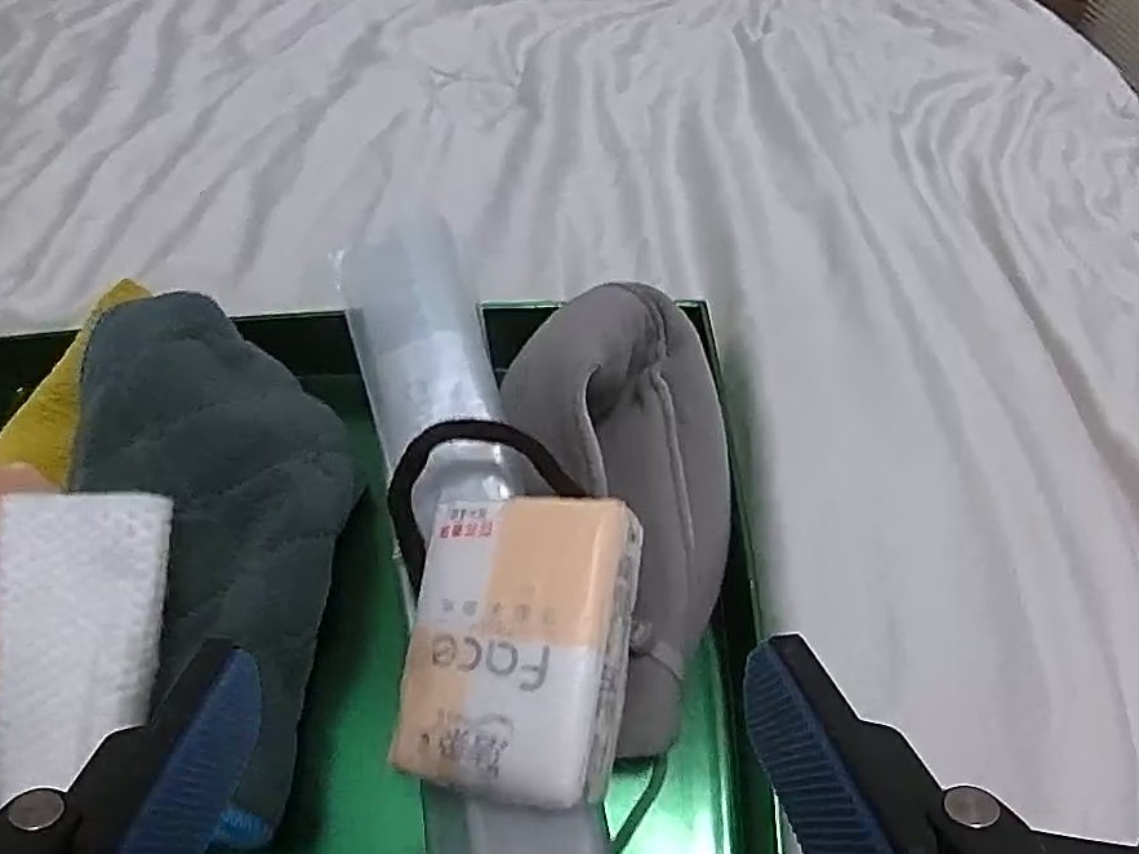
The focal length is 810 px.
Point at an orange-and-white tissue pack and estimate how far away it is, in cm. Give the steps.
Pixel: (523, 654)
Edge pixels: (495, 799), (545, 497)
Span in the image = sqrt((545 - 495)^2 + (799 - 497)^2) = 306 px
True span ≈ 6.8 cm
Distance = focal length * true span / span in the image = 810 * 6.8 / 306 = 18.0 cm
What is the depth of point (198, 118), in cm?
40.4
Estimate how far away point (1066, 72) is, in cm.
38.3
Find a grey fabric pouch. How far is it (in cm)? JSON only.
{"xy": [645, 435], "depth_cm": 21.2}
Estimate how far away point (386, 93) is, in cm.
39.7
